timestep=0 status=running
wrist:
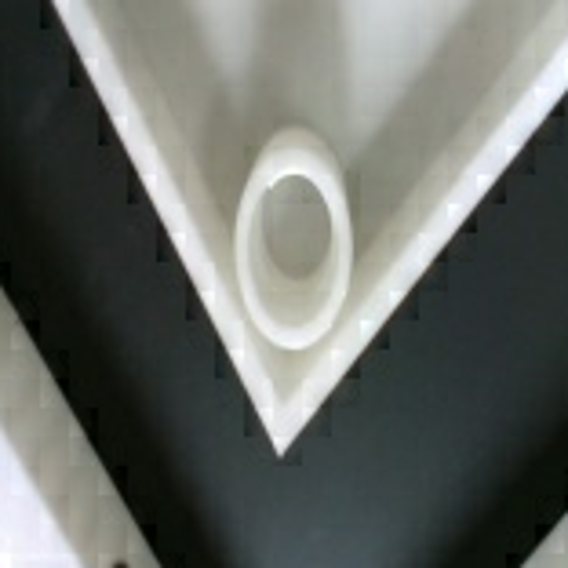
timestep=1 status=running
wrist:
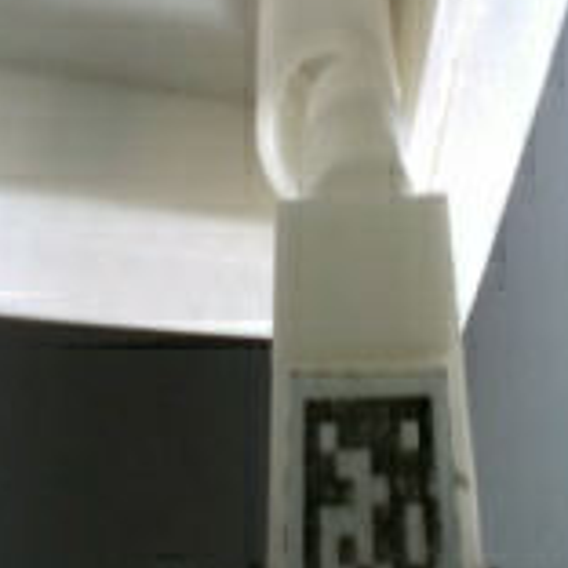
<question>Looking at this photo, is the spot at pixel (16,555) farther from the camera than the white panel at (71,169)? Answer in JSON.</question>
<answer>{"estimate": true}</answer>
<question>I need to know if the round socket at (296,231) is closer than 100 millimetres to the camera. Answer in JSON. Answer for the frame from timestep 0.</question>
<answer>{"estimate": false}</answer>
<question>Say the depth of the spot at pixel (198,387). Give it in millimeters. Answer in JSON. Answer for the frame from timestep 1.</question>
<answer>{"estimate_mm": 224}</answer>
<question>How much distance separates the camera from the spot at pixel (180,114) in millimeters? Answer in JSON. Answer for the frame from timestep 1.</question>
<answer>{"estimate_mm": 156}</answer>
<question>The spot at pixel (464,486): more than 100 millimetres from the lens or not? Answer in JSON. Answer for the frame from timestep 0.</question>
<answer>{"estimate": true}</answer>
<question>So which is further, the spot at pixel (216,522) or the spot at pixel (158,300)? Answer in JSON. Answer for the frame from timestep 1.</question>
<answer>{"estimate": "spot at pixel (216,522)"}</answer>
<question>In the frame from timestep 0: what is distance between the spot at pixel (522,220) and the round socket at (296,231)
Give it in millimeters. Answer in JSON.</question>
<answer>{"estimate_mm": 74}</answer>
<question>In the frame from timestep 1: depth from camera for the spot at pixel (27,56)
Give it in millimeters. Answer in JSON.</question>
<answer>{"estimate_mm": 155}</answer>
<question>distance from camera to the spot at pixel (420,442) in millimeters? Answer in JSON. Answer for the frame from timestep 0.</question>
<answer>{"estimate_mm": 196}</answer>
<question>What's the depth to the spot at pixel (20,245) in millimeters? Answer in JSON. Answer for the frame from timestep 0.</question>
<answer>{"estimate_mm": 191}</answer>
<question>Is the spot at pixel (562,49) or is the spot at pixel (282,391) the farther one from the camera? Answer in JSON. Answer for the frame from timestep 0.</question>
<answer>{"estimate": "spot at pixel (282,391)"}</answer>
